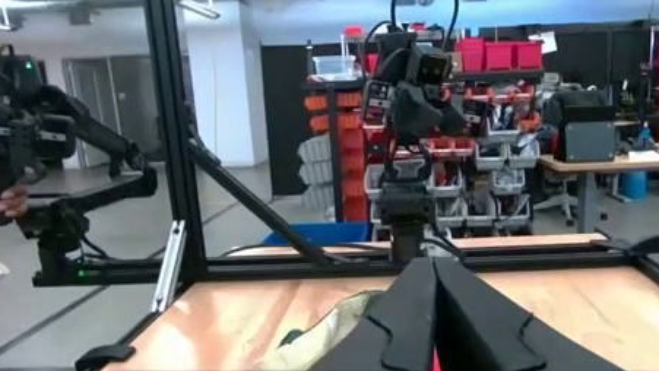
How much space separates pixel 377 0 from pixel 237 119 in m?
1.954

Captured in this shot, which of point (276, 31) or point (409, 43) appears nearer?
point (409, 43)

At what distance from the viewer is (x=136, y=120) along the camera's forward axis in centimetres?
522.6

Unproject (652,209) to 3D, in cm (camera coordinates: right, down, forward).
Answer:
(261.3, 19.3, 354.0)

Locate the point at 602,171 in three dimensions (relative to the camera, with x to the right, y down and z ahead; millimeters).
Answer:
(1249, -65, 2032)

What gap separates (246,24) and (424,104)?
4.939 m

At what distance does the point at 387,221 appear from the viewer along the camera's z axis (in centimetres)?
76.7

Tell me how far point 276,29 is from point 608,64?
132.58 inches

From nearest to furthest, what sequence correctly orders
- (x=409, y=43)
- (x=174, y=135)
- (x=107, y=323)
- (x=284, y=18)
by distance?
(x=409, y=43), (x=174, y=135), (x=107, y=323), (x=284, y=18)

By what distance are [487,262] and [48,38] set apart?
18.811 feet

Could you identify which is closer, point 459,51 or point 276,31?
point 459,51

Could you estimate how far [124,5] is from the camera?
5.089 meters

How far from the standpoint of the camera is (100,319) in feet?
8.707

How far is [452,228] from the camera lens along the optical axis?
2.362 metres

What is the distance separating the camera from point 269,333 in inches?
24.13

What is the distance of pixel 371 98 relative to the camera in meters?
0.624

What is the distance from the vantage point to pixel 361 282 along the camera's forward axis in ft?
2.465

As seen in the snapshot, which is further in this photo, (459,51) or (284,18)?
(284,18)

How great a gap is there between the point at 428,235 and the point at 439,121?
339mm

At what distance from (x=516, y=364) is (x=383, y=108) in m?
0.592

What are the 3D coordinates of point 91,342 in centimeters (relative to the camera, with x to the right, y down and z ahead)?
(-114.0, 75.9, 239.5)

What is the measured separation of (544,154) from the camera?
225.9cm

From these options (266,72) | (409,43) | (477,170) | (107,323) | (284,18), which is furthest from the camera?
(284,18)
